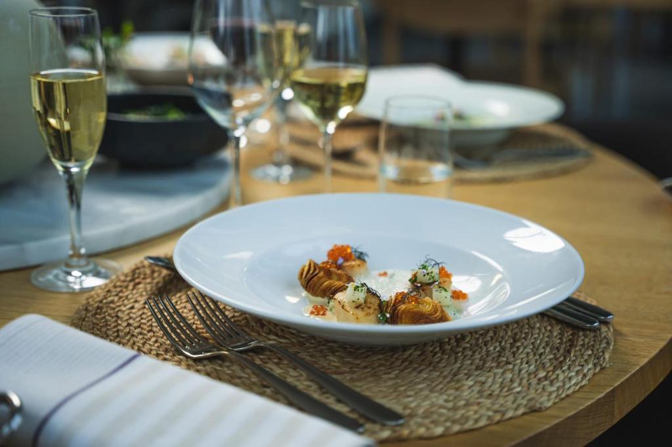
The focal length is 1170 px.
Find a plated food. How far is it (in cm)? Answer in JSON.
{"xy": [391, 238], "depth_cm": 95.4}
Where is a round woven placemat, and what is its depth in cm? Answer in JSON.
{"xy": [378, 373], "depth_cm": 78.6}
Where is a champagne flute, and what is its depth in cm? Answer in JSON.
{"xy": [70, 126], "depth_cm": 89.3}
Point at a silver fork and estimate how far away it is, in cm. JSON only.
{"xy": [210, 350], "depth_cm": 79.8}
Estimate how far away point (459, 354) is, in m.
0.815
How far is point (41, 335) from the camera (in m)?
0.760
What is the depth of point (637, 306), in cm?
92.2
